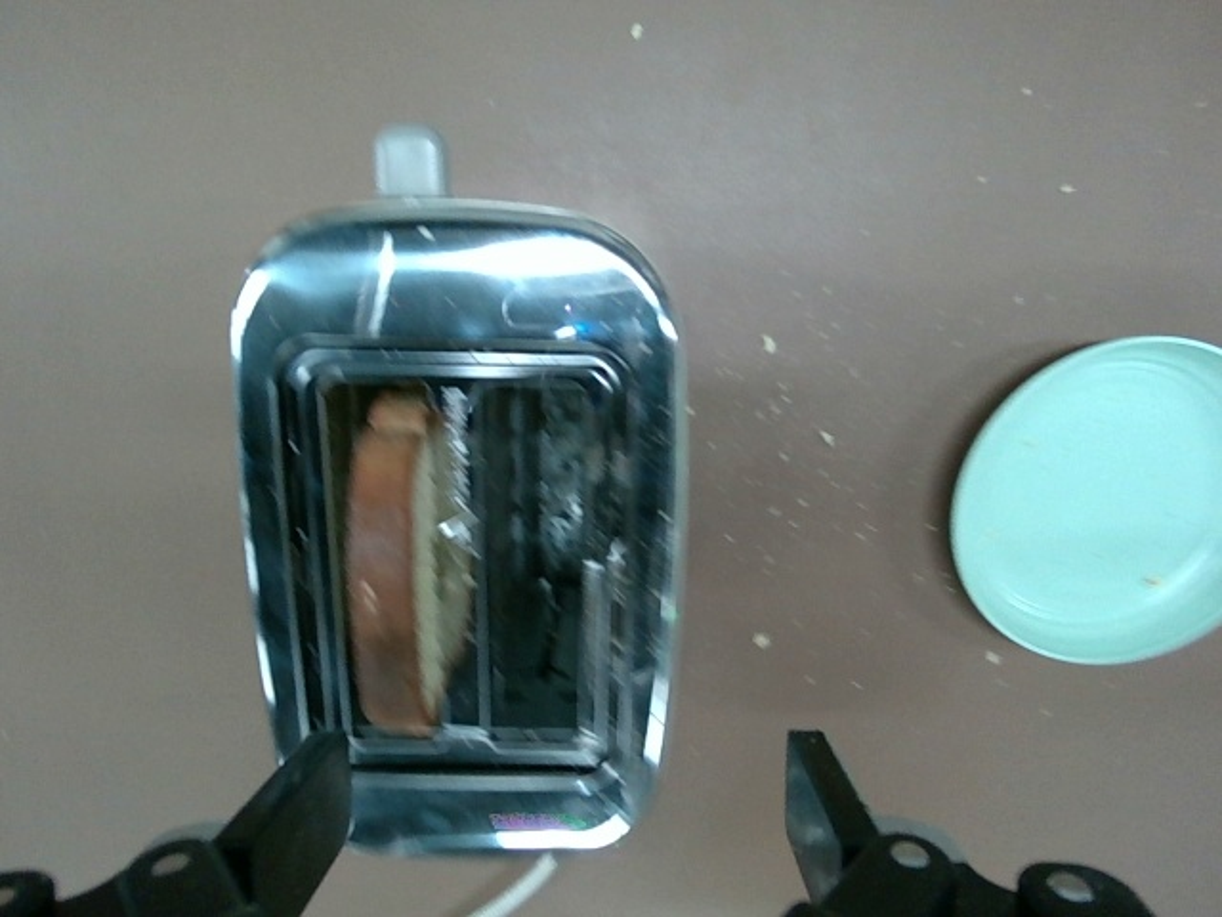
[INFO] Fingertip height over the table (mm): 278
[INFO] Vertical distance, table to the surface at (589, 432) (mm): 179
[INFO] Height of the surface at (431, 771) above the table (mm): 180
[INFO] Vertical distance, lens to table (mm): 421
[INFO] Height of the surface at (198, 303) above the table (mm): 0
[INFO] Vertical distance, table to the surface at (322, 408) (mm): 179
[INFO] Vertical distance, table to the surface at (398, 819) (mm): 179
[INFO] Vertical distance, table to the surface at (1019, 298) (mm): 0
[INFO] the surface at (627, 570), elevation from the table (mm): 181
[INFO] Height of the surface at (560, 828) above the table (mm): 178
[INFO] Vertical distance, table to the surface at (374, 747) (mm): 180
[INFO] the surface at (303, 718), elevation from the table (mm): 182
